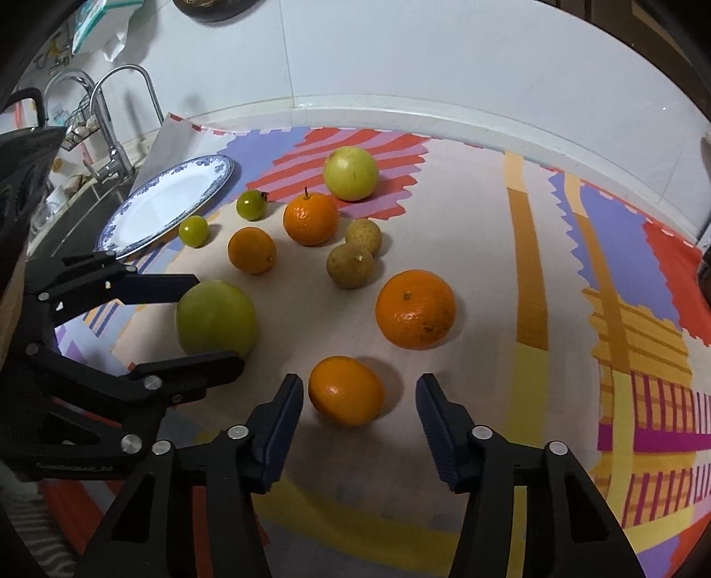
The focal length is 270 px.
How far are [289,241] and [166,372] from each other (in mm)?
143

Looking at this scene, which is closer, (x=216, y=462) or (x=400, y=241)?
(x=216, y=462)

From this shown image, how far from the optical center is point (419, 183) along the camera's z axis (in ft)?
0.82

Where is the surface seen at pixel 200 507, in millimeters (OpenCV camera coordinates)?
(-85, 107, 98)

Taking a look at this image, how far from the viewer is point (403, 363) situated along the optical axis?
5.76 inches

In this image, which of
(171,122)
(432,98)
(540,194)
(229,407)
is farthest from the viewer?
(171,122)

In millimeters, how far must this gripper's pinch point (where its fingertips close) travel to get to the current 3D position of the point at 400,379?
24

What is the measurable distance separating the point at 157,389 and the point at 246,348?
63mm

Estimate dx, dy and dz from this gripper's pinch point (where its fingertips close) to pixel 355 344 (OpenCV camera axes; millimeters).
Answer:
(-3, -15, 25)

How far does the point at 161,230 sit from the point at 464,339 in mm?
289

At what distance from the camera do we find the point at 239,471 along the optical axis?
61 mm

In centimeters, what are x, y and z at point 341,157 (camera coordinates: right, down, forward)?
(-1.5, -12.3, 20.3)

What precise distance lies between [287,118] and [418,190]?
0.26 meters

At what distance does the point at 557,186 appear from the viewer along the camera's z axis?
0.26m

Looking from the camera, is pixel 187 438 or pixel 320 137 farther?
pixel 320 137

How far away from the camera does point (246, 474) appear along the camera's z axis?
6.3 cm

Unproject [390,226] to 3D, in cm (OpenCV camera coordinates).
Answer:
(2.5, -6.4, 21.2)

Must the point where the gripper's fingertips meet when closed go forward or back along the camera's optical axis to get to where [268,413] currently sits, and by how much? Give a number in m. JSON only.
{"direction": "back", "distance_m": 0.041}

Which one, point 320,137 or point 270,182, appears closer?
point 270,182

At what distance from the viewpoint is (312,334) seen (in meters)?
0.16

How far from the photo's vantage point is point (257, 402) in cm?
13.5

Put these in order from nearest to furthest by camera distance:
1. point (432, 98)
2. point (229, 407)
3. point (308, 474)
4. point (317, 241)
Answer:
point (308, 474), point (229, 407), point (317, 241), point (432, 98)

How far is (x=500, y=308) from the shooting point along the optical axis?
0.16 metres

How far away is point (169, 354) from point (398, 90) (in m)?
0.38

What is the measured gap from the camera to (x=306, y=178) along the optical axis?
10.47 inches

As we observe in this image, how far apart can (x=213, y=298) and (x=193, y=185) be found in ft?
0.86

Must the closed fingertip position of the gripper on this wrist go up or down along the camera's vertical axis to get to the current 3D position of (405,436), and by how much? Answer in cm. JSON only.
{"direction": "down", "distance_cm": 2.8}
